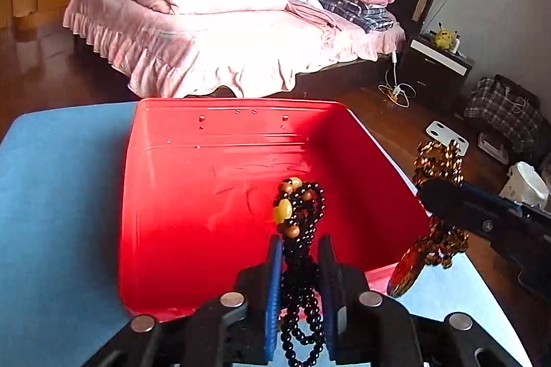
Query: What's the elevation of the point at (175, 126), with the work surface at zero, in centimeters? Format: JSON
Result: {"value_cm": 2.9}
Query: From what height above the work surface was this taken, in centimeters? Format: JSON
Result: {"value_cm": 22.7}
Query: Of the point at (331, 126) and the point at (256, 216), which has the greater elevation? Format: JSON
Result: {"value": "point at (331, 126)"}
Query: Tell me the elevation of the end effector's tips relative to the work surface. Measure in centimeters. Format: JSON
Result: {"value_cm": 11.9}
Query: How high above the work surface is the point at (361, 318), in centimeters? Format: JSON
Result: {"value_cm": 15.6}
